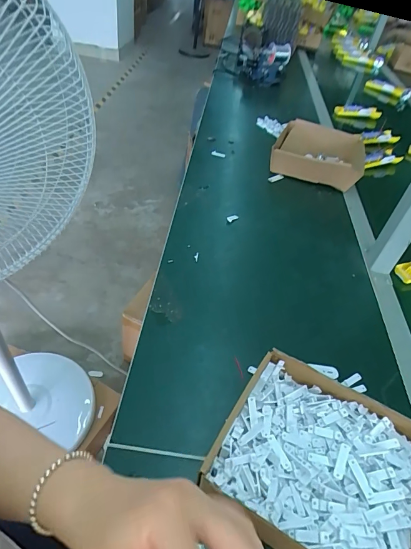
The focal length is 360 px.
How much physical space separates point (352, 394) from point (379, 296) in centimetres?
28.6

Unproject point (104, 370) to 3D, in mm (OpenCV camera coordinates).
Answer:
(-353, 336, 1255)

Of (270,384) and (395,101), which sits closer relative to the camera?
(270,384)

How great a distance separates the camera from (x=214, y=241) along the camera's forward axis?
2.308 ft

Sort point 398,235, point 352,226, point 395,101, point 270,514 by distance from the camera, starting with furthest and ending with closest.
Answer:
point 395,101
point 352,226
point 398,235
point 270,514

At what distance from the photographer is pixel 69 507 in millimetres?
240

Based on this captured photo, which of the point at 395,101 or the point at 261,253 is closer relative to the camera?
the point at 261,253

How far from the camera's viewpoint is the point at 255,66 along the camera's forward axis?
1.286m

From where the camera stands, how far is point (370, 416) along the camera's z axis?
0.417 meters

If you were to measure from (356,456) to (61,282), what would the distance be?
137.6 centimetres

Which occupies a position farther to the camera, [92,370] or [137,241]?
[137,241]

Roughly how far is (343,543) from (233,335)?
28.7 centimetres

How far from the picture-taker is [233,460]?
38.2cm

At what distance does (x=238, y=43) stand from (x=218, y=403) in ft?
5.093

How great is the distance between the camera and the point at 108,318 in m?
1.435

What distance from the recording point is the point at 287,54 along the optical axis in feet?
4.052

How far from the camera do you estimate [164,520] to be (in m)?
0.212

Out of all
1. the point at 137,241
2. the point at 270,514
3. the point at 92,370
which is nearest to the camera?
the point at 270,514

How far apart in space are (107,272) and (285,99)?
1.023 meters

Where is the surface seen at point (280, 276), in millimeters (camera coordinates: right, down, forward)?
(137, 3, 659)

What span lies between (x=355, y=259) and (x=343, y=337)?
20.0 cm

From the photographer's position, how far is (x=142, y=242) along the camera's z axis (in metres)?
1.768

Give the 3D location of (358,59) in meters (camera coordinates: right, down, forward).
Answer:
(0.760, -1.064, 1.777)
